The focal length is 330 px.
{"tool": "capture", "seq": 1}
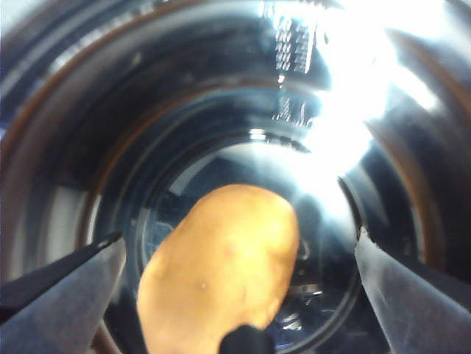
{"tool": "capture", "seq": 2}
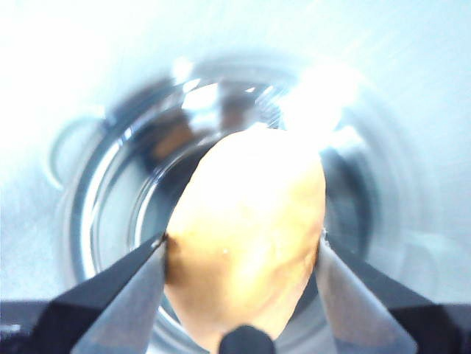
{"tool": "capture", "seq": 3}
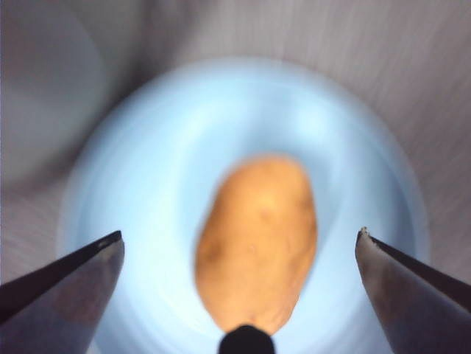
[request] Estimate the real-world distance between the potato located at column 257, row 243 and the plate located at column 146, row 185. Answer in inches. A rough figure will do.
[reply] 4 in
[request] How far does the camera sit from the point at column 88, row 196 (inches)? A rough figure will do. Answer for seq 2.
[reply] 11 in
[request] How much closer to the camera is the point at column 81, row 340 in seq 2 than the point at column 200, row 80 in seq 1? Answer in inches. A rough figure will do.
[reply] 4 in
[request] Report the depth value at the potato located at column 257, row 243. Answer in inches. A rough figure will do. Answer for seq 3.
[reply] 6 in
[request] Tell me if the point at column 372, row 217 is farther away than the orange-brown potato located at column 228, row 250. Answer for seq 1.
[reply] yes
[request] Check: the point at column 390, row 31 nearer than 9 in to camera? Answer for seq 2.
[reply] no
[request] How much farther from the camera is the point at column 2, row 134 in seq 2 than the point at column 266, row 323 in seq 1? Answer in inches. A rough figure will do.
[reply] 11 in
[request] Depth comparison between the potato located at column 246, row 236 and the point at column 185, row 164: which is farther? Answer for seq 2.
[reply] the point at column 185, row 164
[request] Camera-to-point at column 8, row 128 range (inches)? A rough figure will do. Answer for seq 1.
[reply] 6 in
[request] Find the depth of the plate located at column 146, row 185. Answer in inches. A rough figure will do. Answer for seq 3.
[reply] 9 in
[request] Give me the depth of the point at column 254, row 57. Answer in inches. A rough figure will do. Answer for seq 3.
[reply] 9 in
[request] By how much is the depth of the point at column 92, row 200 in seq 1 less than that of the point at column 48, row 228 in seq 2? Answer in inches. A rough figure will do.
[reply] 7 in
